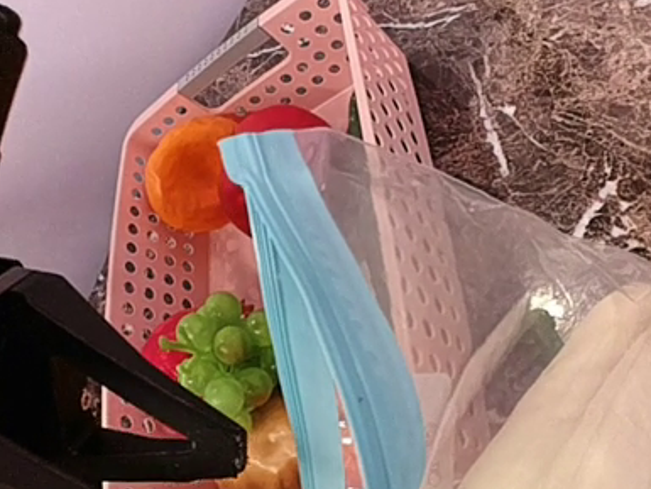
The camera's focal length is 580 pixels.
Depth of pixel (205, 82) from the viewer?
Along the camera's viewing axis, pixel (205, 82) is 38.2 cm out.
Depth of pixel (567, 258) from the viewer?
Along the camera's viewing axis, pixel (567, 258) is 24.5 cm out.
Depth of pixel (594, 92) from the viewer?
Along the camera's viewing axis, pixel (594, 92) is 27.4 cm out.
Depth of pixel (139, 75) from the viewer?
Along the camera's viewing axis, pixel (139, 75) is 56.7 cm out.
